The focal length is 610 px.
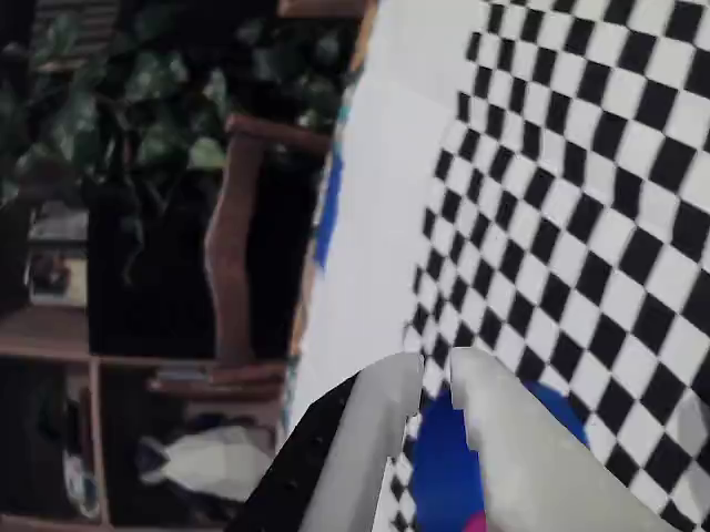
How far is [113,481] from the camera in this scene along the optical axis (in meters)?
1.305

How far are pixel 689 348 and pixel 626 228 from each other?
0.195ft

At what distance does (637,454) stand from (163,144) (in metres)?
0.878

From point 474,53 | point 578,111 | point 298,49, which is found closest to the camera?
point 578,111

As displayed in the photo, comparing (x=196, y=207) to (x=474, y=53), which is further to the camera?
(x=196, y=207)

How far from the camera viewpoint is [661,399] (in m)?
0.204

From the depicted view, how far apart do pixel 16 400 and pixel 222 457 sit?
634 millimetres

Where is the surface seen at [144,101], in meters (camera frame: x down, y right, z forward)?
(-0.268, -0.424, 0.903)

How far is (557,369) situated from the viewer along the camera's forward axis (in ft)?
0.877

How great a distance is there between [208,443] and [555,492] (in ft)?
4.423

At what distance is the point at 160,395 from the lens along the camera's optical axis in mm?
1361

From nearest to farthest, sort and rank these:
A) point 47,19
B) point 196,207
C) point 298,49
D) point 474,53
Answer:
point 474,53 → point 298,49 → point 196,207 → point 47,19

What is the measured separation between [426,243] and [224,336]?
49.3cm

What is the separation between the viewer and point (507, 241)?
0.309 m

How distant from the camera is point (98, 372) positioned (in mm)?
1194

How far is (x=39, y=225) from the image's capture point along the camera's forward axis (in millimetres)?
1193

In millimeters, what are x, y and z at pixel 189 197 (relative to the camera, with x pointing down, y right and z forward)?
(-110, -360, 988)

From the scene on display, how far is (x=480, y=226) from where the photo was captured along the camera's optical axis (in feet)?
1.105

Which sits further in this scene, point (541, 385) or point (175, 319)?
point (175, 319)

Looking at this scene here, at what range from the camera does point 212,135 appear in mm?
923

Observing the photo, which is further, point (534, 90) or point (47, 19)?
point (47, 19)

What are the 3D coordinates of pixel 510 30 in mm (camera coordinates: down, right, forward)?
(-128, 62, 309)

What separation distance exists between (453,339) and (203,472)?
112.1 centimetres
